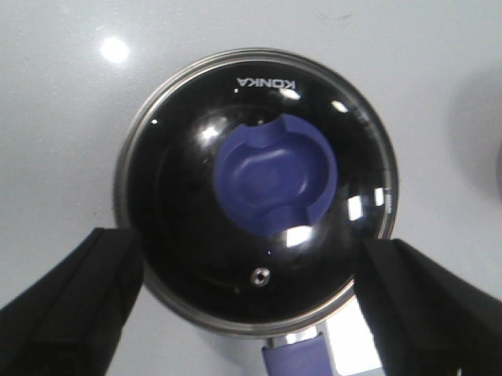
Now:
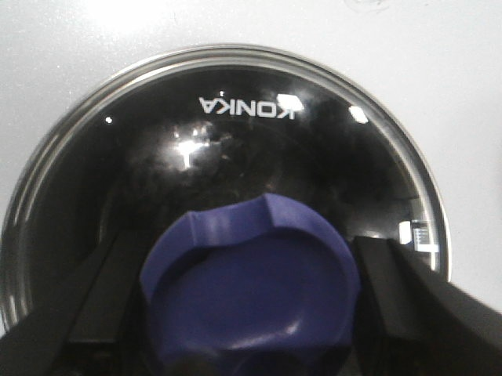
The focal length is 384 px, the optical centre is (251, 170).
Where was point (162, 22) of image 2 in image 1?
[191, 45]
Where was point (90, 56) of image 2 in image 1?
[141, 71]
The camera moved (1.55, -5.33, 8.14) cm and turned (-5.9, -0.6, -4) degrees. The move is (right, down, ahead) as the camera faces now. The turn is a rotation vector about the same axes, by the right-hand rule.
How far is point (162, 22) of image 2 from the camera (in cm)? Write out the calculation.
In image 1: (191, 45)
Lens distortion: small
With the camera's turn undone = (191, 45) rotated by (5.9, 0.6, 4) degrees = (203, -4)
Disparity in x = 203 - 162 = 41 px
Pixels from centre = 203 - 251 = -48 px
Depth = (focal length * move right - pixels from centre * move ahead) / disparity = (384 * 1.55 - (-48) * 8.14) / 41 = (595.2 - (-390.72)) / 41 = 985.92 / 41 = 24.0 cm
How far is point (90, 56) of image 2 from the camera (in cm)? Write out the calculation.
In image 1: (141, 71)
Lens distortion: small
With the camera's turn undone = (141, 71) rotated by (5.9, 0.6, 4) degrees = (150, 20)
Disparity in x = 150 - 90 = 60 px
Pixels from centre = 150 - 251 = -101 px
Depth = (focal length * move right - pixels from centre * move ahead) / disparity = (384 * 1.55 - (-101) * 8.14) / 60 = (595.2 - (-822.14)) / 60 = 1417.34 / 60 = 23.6 cm
